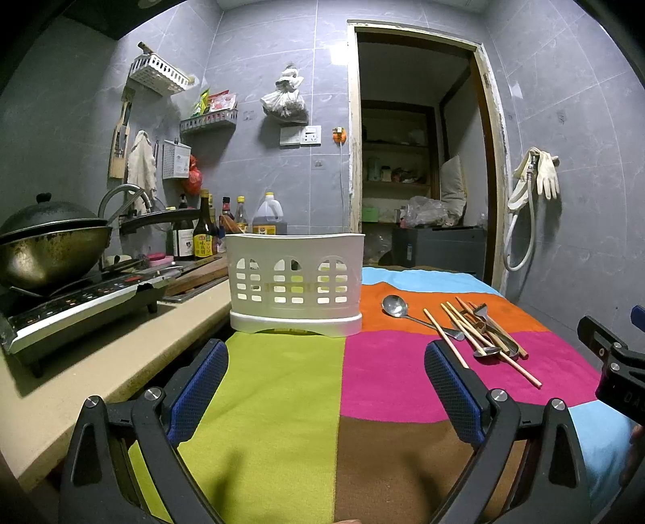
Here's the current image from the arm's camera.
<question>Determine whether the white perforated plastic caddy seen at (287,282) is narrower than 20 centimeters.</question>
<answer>Yes</answer>
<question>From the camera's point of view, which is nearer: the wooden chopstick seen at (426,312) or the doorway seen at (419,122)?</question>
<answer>The wooden chopstick</answer>
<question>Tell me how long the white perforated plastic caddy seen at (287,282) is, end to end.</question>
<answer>17.4 centimeters</answer>
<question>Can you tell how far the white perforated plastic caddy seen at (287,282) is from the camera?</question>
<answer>29.9 centimeters</answer>
